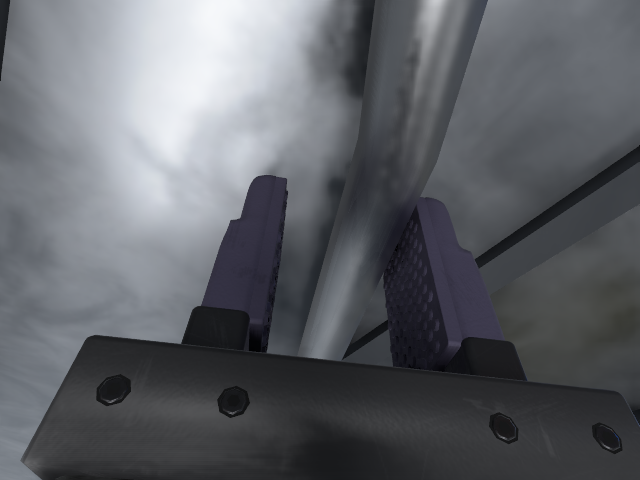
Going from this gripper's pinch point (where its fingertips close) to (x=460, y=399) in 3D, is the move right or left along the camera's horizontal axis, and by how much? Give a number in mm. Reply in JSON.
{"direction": "right", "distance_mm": 17}

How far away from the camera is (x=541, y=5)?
14.1 centimetres

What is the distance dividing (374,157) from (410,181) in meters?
0.011

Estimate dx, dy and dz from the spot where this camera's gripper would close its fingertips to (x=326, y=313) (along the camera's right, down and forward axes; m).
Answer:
(-0.004, 0.031, 0.019)

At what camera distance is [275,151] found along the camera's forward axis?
0.613ft

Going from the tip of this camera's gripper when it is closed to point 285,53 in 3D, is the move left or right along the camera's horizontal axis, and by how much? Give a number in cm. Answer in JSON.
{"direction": "left", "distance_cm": 2.1}

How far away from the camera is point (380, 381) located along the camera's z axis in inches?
2.58

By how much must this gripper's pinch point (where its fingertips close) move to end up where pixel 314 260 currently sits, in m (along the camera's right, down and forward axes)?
(-0.010, 0.015, 0.106)

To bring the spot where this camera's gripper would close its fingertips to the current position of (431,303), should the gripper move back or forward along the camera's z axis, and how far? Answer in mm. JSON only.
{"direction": "back", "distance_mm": 37}

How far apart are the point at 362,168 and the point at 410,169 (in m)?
0.012

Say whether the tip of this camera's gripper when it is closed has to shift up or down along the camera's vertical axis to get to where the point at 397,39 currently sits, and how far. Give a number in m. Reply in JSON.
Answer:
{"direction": "up", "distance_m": 0.036}

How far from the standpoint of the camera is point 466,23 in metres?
0.072

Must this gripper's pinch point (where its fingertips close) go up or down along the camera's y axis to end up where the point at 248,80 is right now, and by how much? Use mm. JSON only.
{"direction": "up", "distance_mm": 64}

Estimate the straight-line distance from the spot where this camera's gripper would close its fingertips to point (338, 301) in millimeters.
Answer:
27

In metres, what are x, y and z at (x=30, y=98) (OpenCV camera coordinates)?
(-0.128, -0.063, 0.173)

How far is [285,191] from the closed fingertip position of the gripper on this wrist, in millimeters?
27

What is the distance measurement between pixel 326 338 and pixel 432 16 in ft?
0.403

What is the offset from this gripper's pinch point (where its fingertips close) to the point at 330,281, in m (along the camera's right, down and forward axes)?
(-0.003, 0.017, 0.006)

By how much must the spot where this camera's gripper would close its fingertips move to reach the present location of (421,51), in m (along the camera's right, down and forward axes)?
(0.013, -0.033, -0.056)

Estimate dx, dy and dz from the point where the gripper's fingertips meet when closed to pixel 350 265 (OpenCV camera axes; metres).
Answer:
(0.003, 0.011, -0.006)
